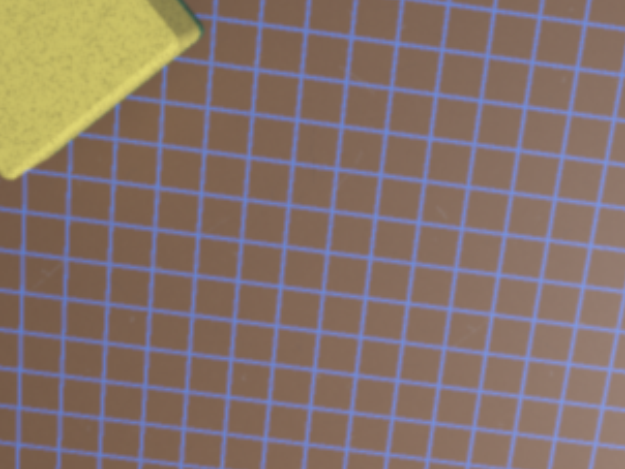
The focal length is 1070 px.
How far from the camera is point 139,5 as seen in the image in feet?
1.055

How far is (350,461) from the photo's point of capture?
40.0 cm

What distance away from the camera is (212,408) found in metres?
0.400

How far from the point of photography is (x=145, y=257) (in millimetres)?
386

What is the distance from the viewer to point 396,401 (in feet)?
1.279

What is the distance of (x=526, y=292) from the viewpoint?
1.218 ft

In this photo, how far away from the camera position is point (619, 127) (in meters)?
0.350
